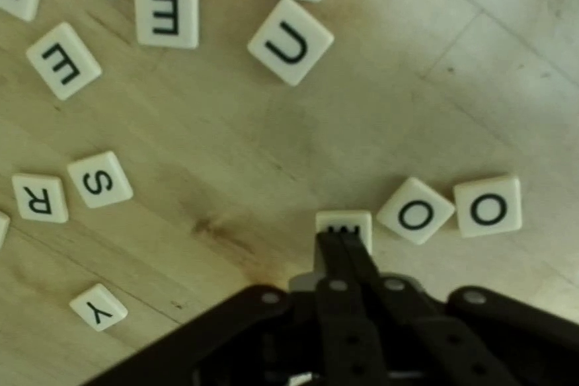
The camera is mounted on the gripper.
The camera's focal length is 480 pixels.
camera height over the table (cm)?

15.2 cm.

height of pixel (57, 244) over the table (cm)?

0.0 cm.

